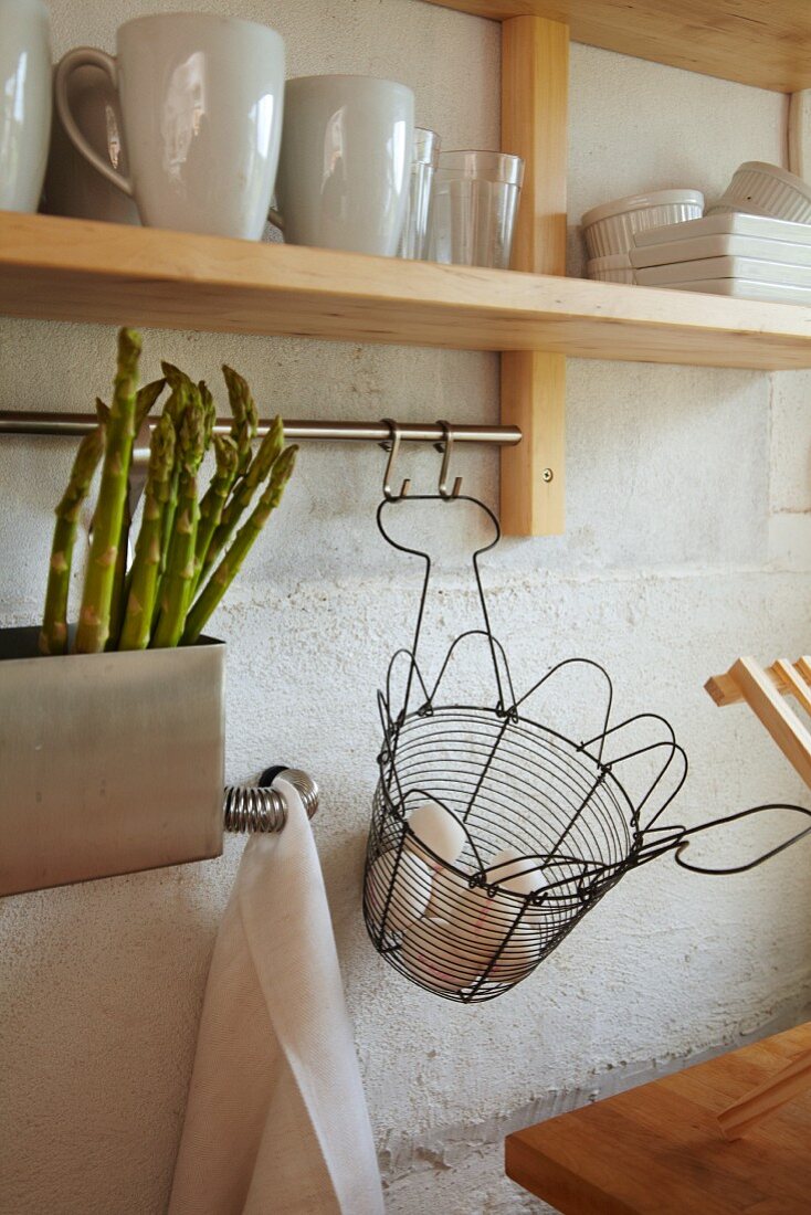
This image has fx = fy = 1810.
Ranking the white ceramic bowl @ (638, 218) and the white ceramic mug @ (192, 118) by distance from the camera, which comes out farther? Answer in a sentence.
Of the white ceramic bowl @ (638, 218) and the white ceramic mug @ (192, 118), the one farther from the camera is the white ceramic bowl.
how far away is the metal spring towel holder @ (266, 802) from the white ceramic bowl @ (638, 218)
Answer in a sentence.
The estimated distance from the metal spring towel holder @ (266, 802) to the white ceramic bowl @ (638, 218) is 439 mm.
Which one's nearer, the green asparagus spear @ (111, 499) or the glass tumbler @ (420, 194)? Answer in a sentence.
Between the green asparagus spear @ (111, 499) and the glass tumbler @ (420, 194), the one that comes first in depth is the green asparagus spear.
how far between the green asparagus spear @ (111, 499) and the spot at pixel (493, 27)
Answer in a sentence.
The distance from the green asparagus spear @ (111, 499) to the spot at pixel (493, 27) is 481 mm.
Quick sanity check: the metal spring towel holder @ (266, 802) more than 2000 mm out from the camera?
No.
